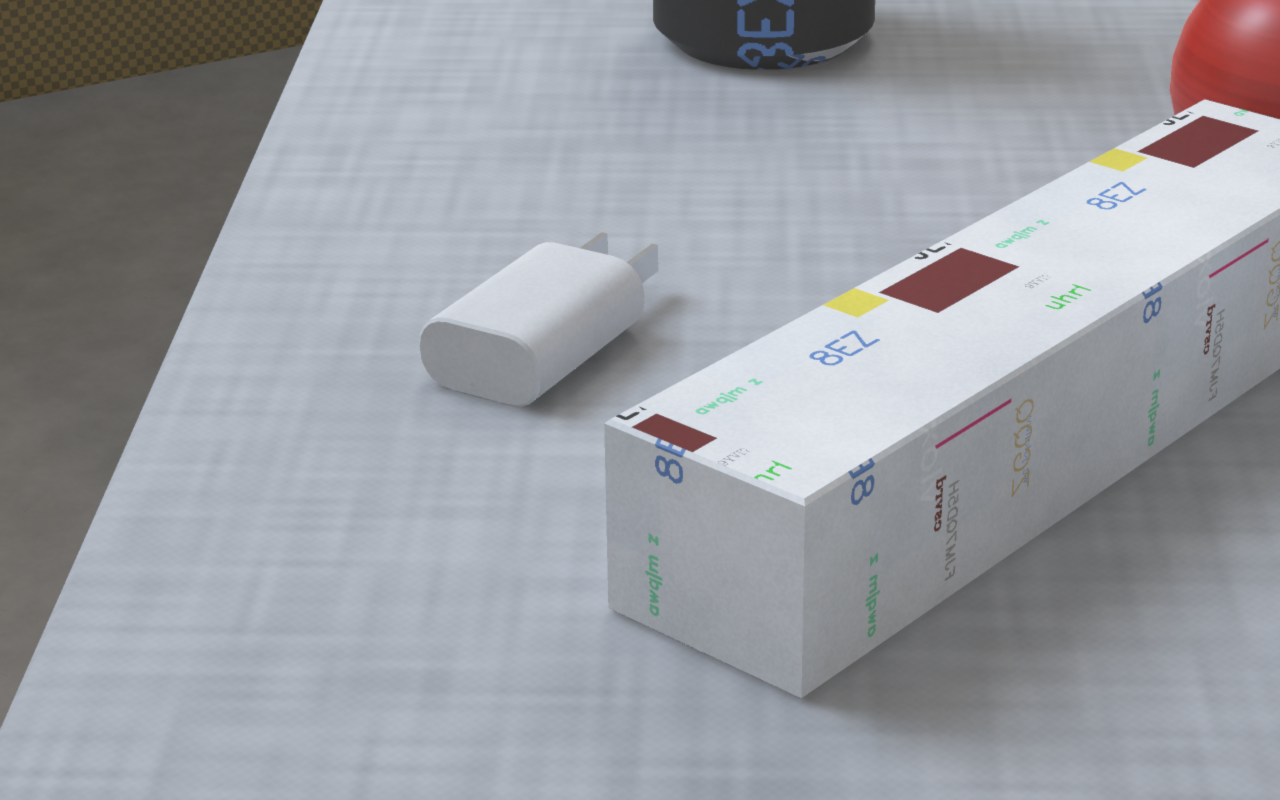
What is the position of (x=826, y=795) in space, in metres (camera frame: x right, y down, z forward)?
(0.029, 0.062, 0.418)

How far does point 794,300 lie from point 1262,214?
4.18 inches

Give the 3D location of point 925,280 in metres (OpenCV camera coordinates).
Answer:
(0.053, -0.022, 0.495)

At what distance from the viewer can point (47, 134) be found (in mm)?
2948

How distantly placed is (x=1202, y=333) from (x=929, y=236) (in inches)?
4.17

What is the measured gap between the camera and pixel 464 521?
1.623ft

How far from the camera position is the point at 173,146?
2.912 m

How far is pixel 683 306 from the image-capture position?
575 millimetres

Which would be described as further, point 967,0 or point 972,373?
point 967,0

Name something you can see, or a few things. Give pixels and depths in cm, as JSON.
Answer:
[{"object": "plug", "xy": [536, 320], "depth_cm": 53.3}]

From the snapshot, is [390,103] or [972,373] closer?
[972,373]

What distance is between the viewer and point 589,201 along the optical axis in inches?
24.64

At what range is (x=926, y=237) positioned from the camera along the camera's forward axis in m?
0.605

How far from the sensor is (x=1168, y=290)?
0.495 m

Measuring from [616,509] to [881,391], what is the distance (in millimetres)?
50

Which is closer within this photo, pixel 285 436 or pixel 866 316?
pixel 866 316

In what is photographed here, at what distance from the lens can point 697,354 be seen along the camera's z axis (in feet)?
1.819
